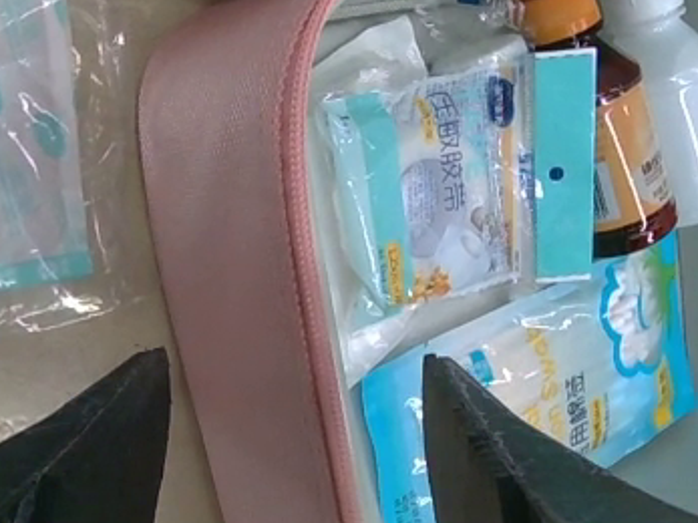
how far is the pink case near x=228, y=81 off the gripper centerline, left or right?
Left: 0.015 m

How far laterally do the gripper fingers have to travel to be aligned with the brown bottle near x=634, y=206?
1. right: 0.116 m 2. left: 0.116 m
1.

how much to nudge the hand left or right for the orange cap near x=562, y=11
1. right: 0.085 m 2. left: 0.085 m
1.

